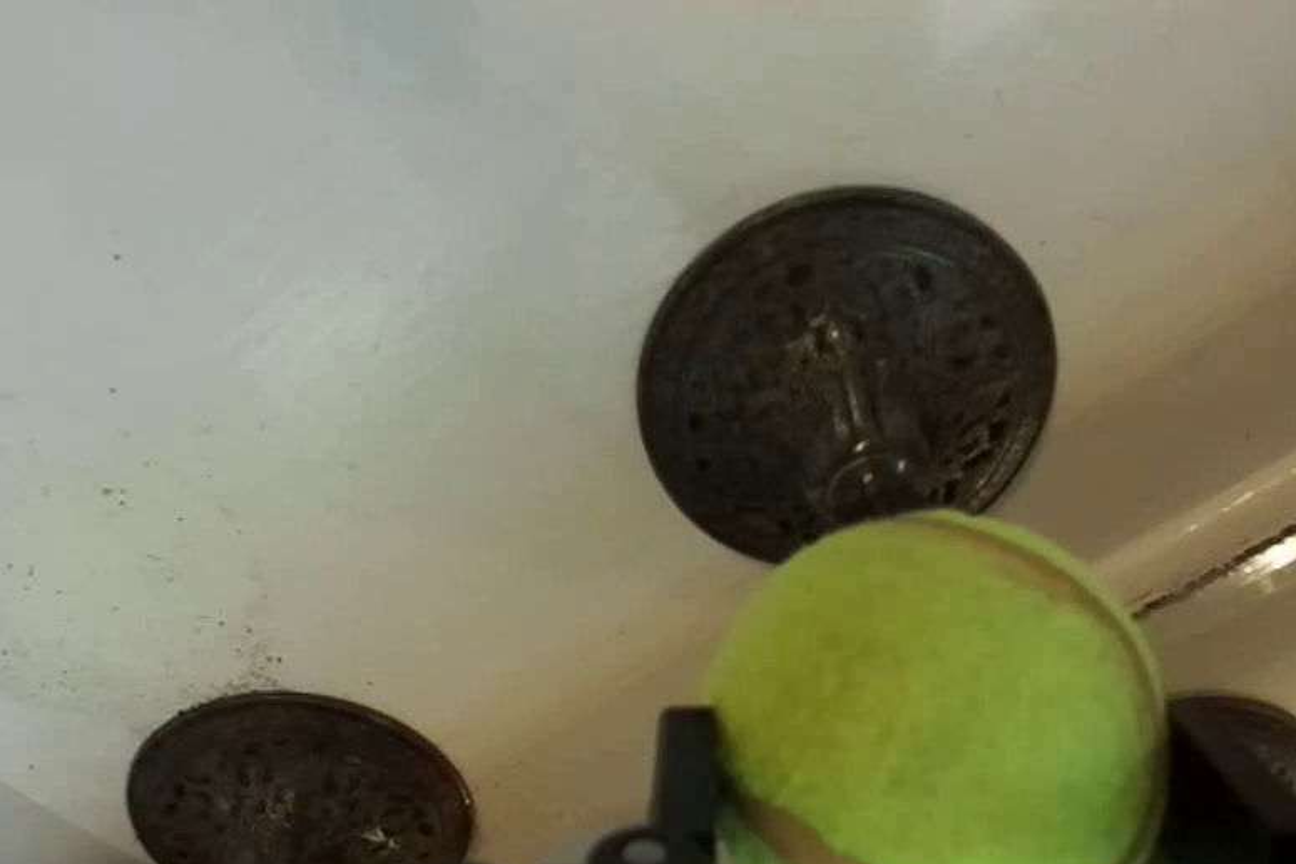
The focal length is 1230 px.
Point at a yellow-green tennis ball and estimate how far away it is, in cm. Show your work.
Position in the image: (935, 696)
Edge pixels: (726, 760), (1164, 727)
Size in pixels = sqrt((1164 - 726)^2 + (760 - 727)^2) = 439 px
Physical size ≈ 5.5 cm
Distance = focal length * physical size / size in pixels = 1230 * 5.5 / 439 = 15.4 cm
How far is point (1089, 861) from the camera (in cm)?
14.6
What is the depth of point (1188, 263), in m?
0.257
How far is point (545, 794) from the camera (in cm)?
34.9
